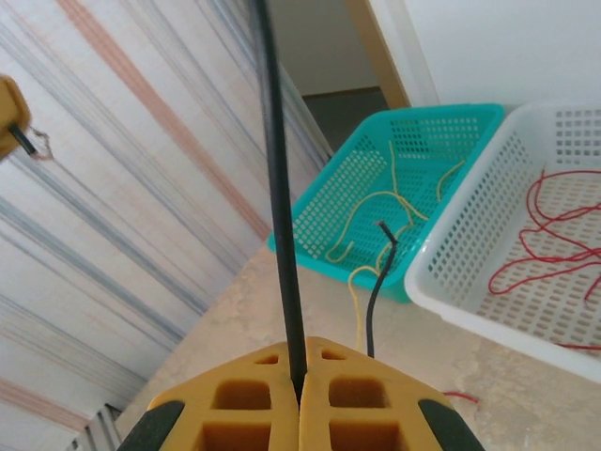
Depth of the surface at (x=169, y=132) from the viewer? Tell me briefly.
Roughly 71.1 centimetres.
Estimate depth: the surface at (x=378, y=282). Tell me briefly.
About 43.3 centimetres from the camera.
the depth at the surface at (x=334, y=110)? Tell me briefly.
Somewhere near 302.0 centimetres.
Is the surface at (x=372, y=376) farther from the camera than the surface at (x=233, y=88), or is it the other way around? Tell me briefly.
The surface at (x=233, y=88), I'd say.
From where this photo was taken, how far away is the surface at (x=470, y=276)? Tell me briefly.
46.6 centimetres from the camera.
For this image, is the surface at (x=350, y=368) less than 4 centimetres away from the camera? Return a boolean.
false
